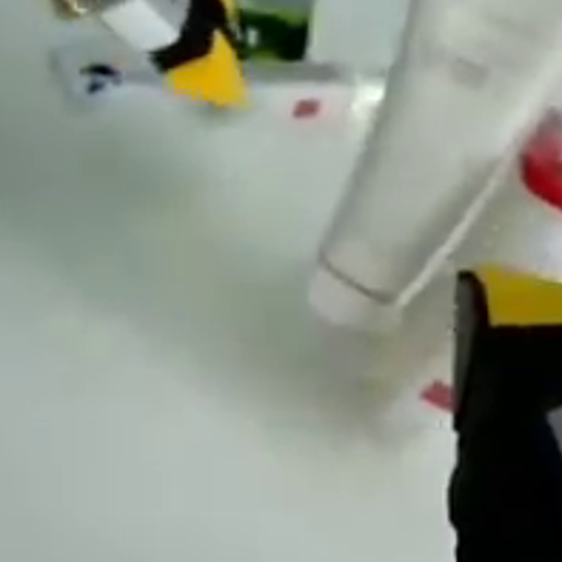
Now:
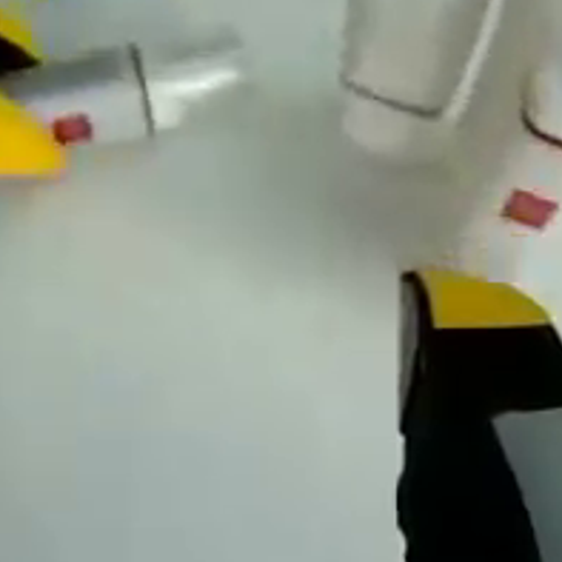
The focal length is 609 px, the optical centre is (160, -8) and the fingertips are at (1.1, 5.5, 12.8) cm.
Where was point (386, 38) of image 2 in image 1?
[365, 237]
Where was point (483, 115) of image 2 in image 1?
[425, 315]
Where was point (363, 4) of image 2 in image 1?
[354, 204]
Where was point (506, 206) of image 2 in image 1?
[429, 391]
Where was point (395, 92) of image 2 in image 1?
[360, 277]
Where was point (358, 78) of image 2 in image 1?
[333, 259]
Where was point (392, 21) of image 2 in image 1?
[373, 225]
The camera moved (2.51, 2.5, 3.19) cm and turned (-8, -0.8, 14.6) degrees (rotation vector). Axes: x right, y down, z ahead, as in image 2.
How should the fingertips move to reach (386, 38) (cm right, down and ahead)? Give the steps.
Match in image 1: (365, 237)
Lens distortion: too large to triangulate
Depth ≈ 18.1 cm
Right of the camera ≈ 7.1 cm
Down from the camera ≈ 1.4 cm
From the fingertips = (right, down, depth) - fingertips = (7.1, 1.4, 18.1) - (1.1, 5.5, 12.8) = (6.0, -4.1, 5.3) cm
Between the fingers? no
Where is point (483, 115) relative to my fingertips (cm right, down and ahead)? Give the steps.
Match in image 1: (425, 315)
Lens distortion: too large to triangulate
Depth ≈ 17.4 cm
Right of the camera ≈ 10.4 cm
Down from the camera ≈ 4.0 cm
From the fingertips = (right, down, depth) - fingertips = (10.4, 4.0, 17.4) - (1.1, 5.5, 12.8) = (9.3, -1.5, 4.6) cm
Between the fingers? no
